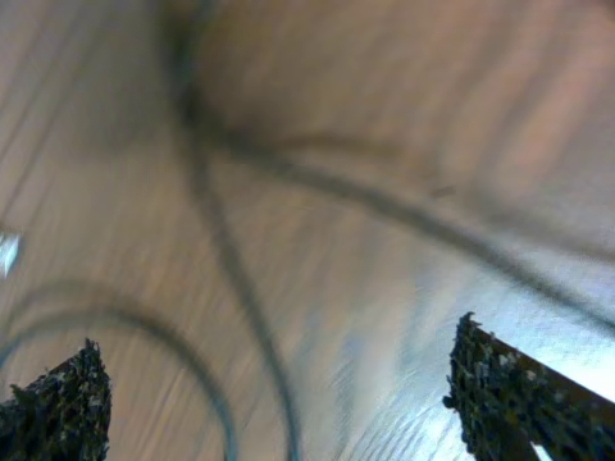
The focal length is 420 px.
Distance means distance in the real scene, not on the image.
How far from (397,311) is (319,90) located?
101 millimetres

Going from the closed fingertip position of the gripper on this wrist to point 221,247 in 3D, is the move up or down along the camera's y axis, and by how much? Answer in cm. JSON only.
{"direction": "up", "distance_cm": 2.6}

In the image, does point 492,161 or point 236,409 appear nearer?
point 492,161

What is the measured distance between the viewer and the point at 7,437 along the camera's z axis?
0.188ft

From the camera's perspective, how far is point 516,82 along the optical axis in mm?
170

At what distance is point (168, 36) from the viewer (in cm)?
18.1

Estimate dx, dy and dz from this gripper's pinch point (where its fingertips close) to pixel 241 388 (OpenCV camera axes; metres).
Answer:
(-0.023, 0.042, 0.103)

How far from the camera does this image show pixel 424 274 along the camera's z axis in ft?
0.601

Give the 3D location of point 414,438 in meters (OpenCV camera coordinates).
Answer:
(0.048, 0.094, 0.193)

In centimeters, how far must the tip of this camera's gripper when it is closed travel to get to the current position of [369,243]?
10.0

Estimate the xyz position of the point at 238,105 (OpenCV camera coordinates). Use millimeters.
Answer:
(-31, -55, 182)

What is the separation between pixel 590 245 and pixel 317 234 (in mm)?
108

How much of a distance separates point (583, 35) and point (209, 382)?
0.215 metres

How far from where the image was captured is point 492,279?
0.181 m

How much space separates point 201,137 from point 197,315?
0.084 metres

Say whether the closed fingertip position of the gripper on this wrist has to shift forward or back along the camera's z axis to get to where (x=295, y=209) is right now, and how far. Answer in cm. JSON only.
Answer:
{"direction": "forward", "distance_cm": 9.0}

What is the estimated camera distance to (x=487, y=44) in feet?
0.557

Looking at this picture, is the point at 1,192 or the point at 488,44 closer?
the point at 488,44

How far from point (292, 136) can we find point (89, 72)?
0.336 ft

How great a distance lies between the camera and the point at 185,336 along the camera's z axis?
19.8 cm

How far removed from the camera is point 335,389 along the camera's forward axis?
19.3 centimetres

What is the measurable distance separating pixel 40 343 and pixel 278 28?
0.648 ft

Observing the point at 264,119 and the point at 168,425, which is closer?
the point at 264,119

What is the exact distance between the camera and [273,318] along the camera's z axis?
192 mm

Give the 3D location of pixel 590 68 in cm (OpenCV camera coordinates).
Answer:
(10.7, -6.2, 16.8)
